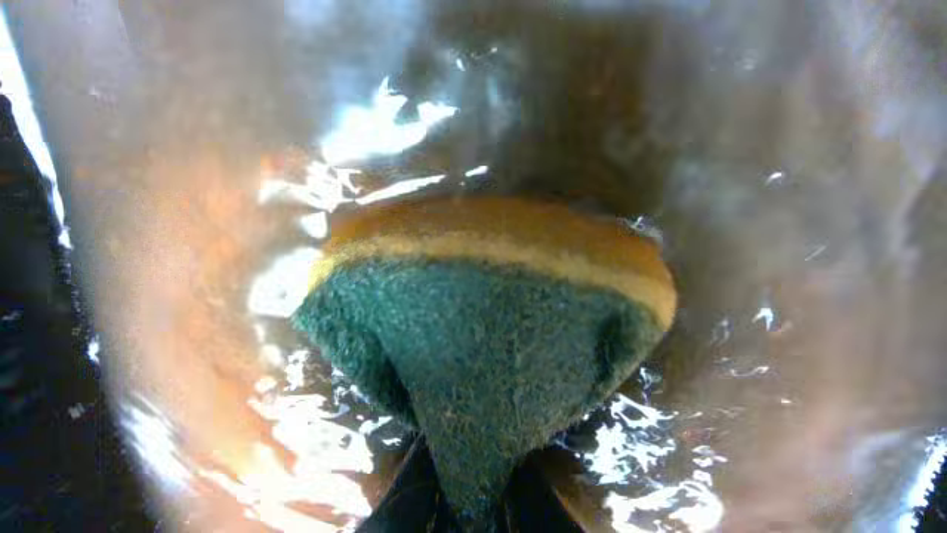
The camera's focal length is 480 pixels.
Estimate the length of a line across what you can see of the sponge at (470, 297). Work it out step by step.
Physical size ≈ 4.8 cm
Edges: (379, 208), (585, 410)
Size in pixels = √((585 − 379)² + (410 − 208)²) = 289 px
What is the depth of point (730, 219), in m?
0.080
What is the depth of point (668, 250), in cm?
8.2
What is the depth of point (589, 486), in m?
0.100
